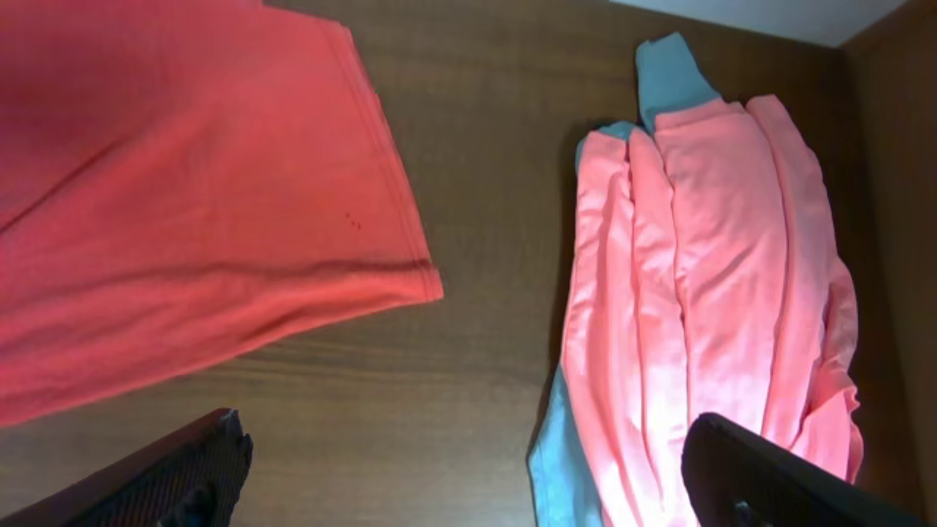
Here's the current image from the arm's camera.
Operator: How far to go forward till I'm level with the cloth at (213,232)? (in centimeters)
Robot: Approximately 29.2 cm
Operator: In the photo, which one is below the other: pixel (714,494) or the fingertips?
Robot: Pixel (714,494)
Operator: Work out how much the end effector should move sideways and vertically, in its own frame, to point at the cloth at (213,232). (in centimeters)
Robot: 21.0 cm left, then 6.8 cm down
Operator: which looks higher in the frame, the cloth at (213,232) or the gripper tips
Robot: The cloth at (213,232)
